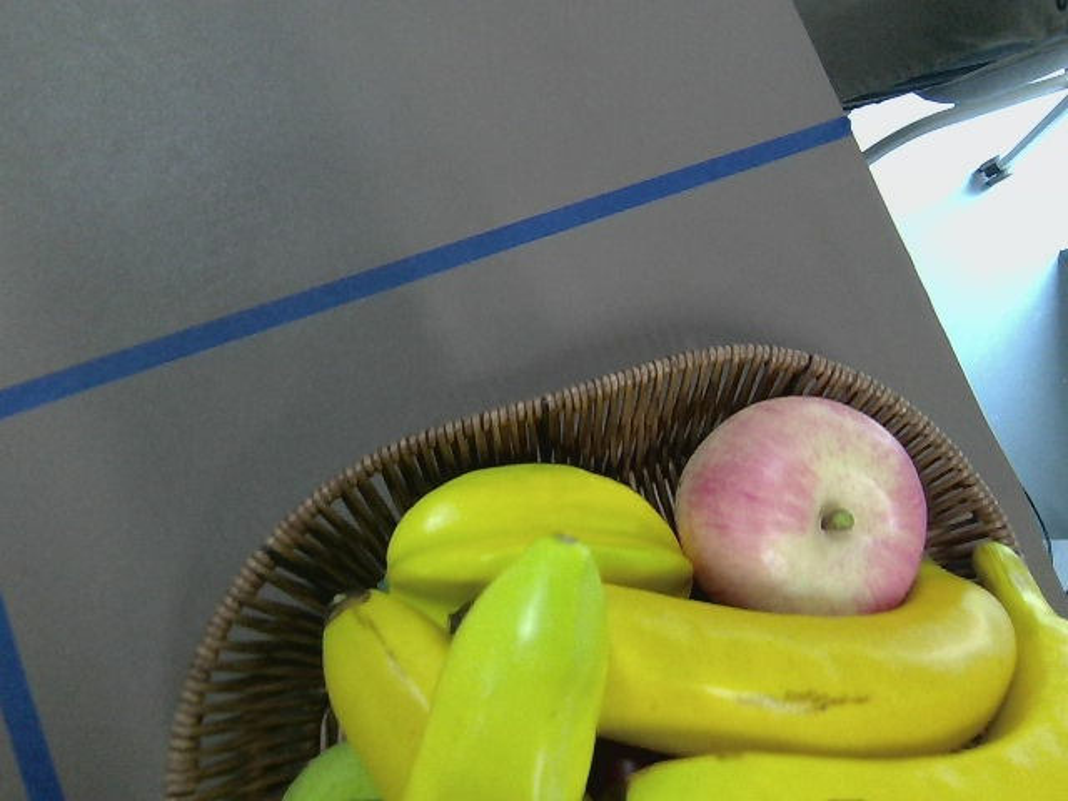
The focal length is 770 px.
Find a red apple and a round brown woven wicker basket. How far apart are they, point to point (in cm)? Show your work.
Red apple: pixel (798, 499), depth ≈ 24.4 cm
Round brown woven wicker basket: pixel (246, 730), depth ≈ 25.2 cm
Difference in the image plane ≈ 19.4 cm
Depth difference = 25.2 - 24.4 = 0.8 cm
Straight-line distance = sqrt(difference in the image plane^2 + depth difference^2) = sqrt(19.4^2 + 0.8^2) = 19.4 cm
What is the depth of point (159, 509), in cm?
28.0
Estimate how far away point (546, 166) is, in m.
0.333
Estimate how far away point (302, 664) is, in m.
0.268
